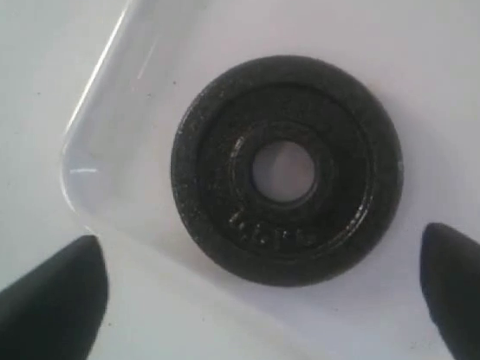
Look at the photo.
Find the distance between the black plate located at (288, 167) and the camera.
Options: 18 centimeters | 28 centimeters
18 centimeters
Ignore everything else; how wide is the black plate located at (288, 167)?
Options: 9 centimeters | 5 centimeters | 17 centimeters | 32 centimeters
9 centimeters
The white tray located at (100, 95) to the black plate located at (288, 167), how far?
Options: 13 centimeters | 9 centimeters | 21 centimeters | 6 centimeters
9 centimeters
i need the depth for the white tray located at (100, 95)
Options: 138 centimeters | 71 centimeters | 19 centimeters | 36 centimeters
19 centimeters
